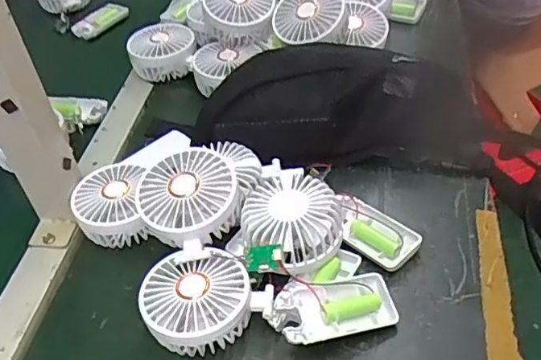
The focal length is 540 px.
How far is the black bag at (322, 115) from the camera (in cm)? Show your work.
Endpoints: (199, 113), (487, 122)
Physical span ≈ 30.5 cm
Span in pixels = √((487 - 199)² + (122 - 113)²) = 288 px
Depth = focal length · physical span / span in pixels = 540 · 30.5 / 288 = 57.2 cm
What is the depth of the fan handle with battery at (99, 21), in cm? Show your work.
Endpoints: (76, 37), (124, 6)
Physical span ≈ 9.0 cm
Span in pixels = √((124 - 76)² + (37 - 6)²) = 57 px
Depth = focal length · physical span / span in pixels = 540 · 9.0 / 57 = 85.3 cm
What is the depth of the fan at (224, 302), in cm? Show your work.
Endpoints: (138, 309), (386, 284)
Physical span ≈ 20.1 cm
Span in pixels = √((386 - 138)² + (309 - 284)²) = 249 px
Depth = focal length · physical span / span in pixels = 540 · 20.1 / 249 = 43.6 cm
